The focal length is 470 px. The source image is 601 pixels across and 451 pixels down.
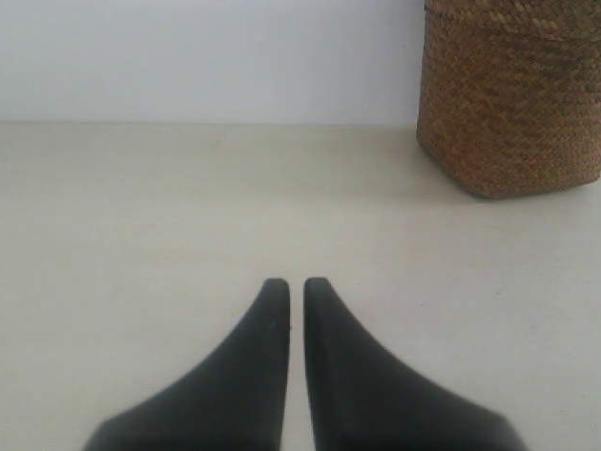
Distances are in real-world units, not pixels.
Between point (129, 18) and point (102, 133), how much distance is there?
0.156 metres

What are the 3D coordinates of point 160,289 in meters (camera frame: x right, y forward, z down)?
(-0.115, 0.392, 0.053)

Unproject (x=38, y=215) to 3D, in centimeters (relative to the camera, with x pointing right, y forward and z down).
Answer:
(-26.4, 47.6, -1.0)

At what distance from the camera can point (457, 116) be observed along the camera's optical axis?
487 millimetres

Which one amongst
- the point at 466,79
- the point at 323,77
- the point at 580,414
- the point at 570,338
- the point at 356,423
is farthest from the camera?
the point at 323,77

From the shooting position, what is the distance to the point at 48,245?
0.436 meters

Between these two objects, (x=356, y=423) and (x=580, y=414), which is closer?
(x=356, y=423)

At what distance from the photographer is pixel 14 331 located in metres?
0.352

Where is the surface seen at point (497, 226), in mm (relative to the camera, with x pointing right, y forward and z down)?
(197, 474, 1)

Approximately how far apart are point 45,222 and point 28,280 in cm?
8.8

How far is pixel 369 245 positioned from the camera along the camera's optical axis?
17.50 inches

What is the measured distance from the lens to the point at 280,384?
0.065 m

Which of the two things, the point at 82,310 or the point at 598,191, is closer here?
the point at 82,310

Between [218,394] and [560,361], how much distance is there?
1.130 feet

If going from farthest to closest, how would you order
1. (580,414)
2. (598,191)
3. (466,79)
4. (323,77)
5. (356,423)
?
(323,77) → (598,191) → (466,79) → (580,414) → (356,423)

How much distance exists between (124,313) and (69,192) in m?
0.212

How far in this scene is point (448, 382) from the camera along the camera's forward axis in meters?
0.323

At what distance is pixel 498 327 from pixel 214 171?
350 mm

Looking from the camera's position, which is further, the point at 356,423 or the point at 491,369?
the point at 491,369

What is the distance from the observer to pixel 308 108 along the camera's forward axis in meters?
0.661

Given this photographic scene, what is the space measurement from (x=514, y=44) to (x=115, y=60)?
486mm

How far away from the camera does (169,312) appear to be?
0.371 metres

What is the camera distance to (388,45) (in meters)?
0.610
